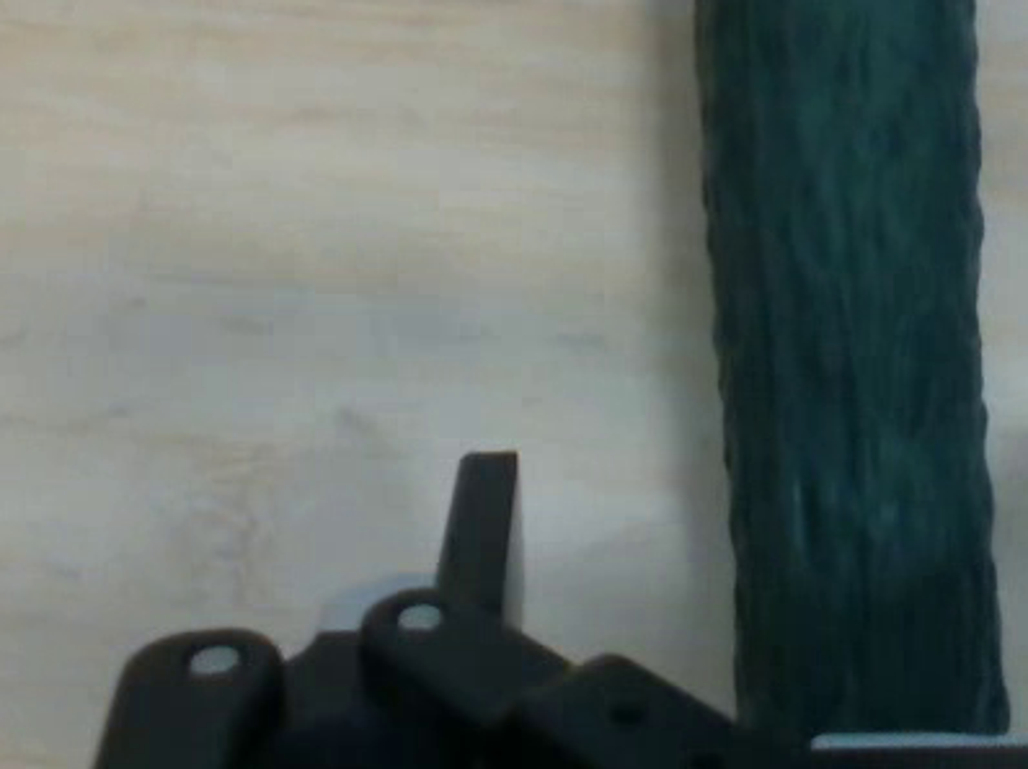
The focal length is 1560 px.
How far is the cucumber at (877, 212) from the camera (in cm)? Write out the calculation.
Real size ≈ 3.7 cm
Endpoints: (705, 220), (979, 208)
Size in pixels = √((979 − 705)² + (220 − 208)²) = 274 px
Distance from the camera = focal length × real size / size in pixels = 1560 × 3.7 / 274 = 21.1 cm
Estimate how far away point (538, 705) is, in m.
0.115
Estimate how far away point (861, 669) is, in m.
0.199
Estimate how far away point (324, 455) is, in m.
0.233
